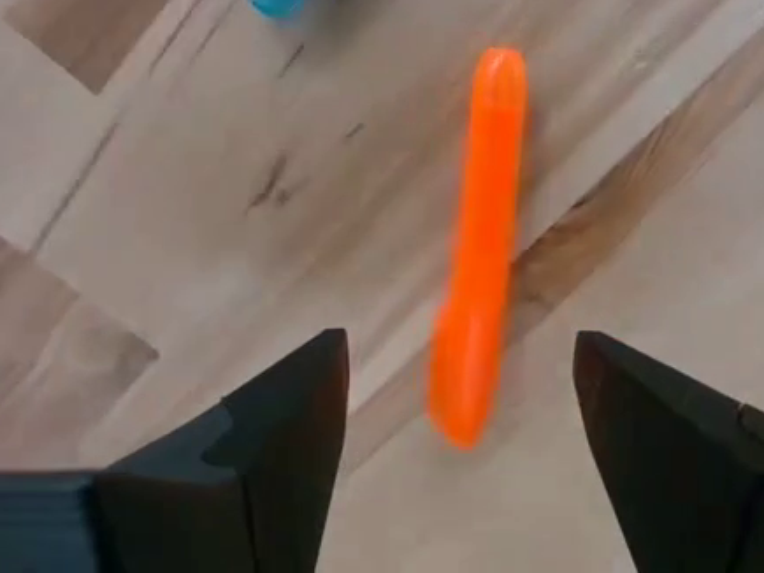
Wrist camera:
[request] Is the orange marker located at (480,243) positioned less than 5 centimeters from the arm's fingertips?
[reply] Yes
